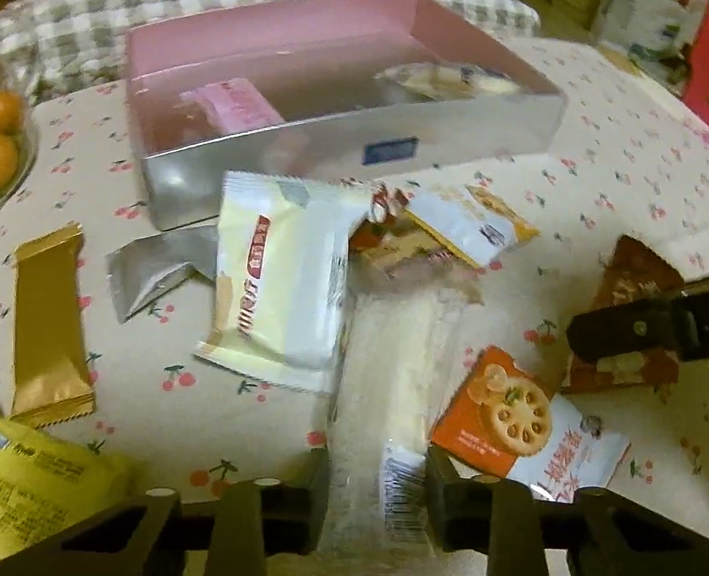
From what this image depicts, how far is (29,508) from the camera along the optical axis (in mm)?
126

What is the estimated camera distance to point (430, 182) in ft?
0.887

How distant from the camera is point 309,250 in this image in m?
0.196

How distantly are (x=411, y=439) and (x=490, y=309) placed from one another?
0.094 metres

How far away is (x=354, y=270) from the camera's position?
0.205m

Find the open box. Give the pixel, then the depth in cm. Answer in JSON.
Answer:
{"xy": [354, 154], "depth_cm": 24.9}

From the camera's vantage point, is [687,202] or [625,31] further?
[625,31]

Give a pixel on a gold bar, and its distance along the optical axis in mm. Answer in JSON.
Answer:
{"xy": [48, 328], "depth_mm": 188}

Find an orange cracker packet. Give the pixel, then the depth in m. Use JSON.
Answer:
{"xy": [505, 413], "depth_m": 0.176}

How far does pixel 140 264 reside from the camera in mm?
208

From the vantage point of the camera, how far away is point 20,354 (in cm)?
17.8

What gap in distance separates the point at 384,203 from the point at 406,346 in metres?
0.072

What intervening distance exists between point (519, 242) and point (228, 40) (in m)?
0.281

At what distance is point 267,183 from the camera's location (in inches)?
8.08

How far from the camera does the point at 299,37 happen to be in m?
0.377

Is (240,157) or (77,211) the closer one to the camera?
(240,157)

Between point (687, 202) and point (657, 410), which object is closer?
point (657, 410)

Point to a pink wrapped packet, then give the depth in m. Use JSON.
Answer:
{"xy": [239, 104], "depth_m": 0.262}

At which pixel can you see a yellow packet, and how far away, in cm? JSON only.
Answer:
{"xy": [19, 485], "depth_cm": 13.0}

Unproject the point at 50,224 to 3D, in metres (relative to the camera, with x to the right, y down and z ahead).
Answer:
(-0.172, -0.041, 0.238)

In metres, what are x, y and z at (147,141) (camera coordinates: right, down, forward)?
(-0.098, -0.071, 0.211)

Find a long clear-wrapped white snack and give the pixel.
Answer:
(386,387)

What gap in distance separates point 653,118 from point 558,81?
0.102m
